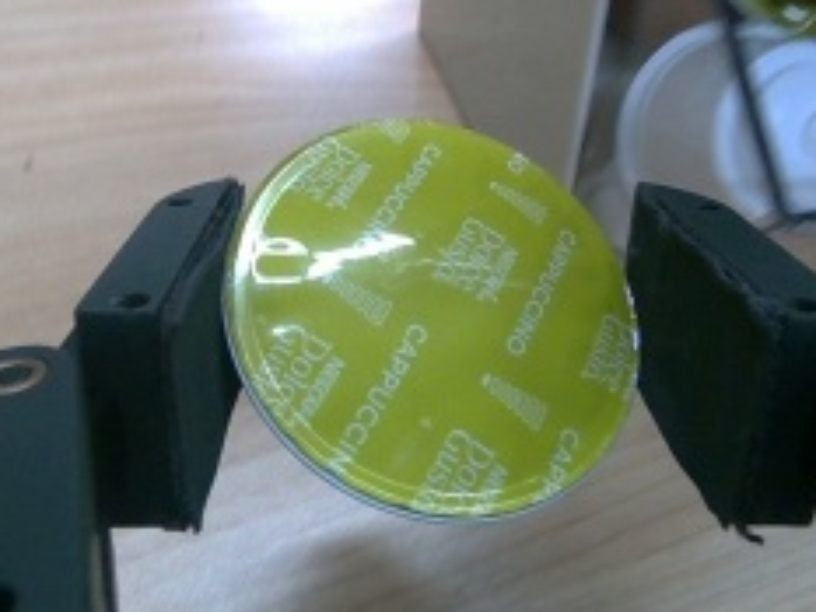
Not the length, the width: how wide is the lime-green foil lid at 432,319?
5.1 cm.
